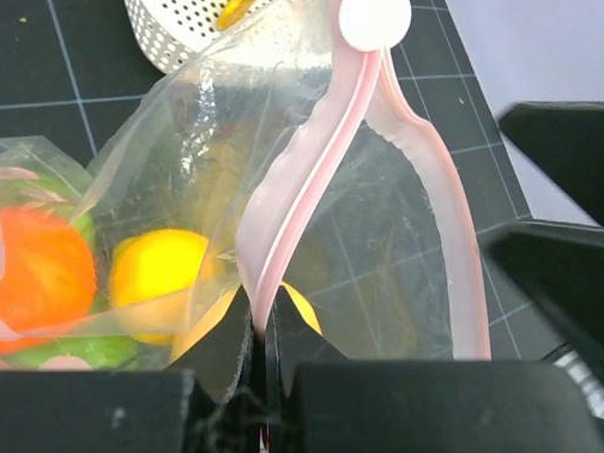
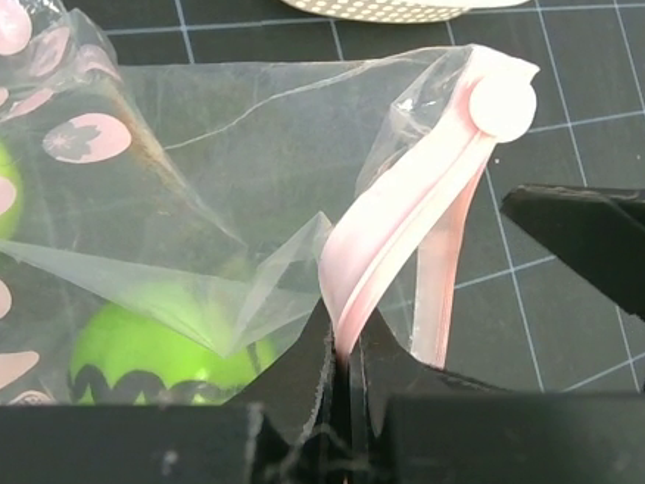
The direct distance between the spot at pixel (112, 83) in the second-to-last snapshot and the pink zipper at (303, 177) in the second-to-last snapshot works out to 35.2 cm.
